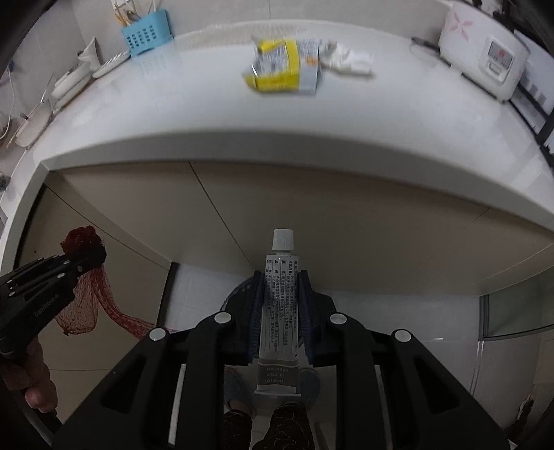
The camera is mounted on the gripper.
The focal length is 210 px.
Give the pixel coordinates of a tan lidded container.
Not visible

Find the white cap. Give the pixel, then the depth in millimetres.
(283,240), 132 mm

Is a yellow wrapper visible?
Yes

How far is the surface at (175,123) from me, looking through this camera? (Unit: millimetres)
165

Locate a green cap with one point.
No green cap in this image

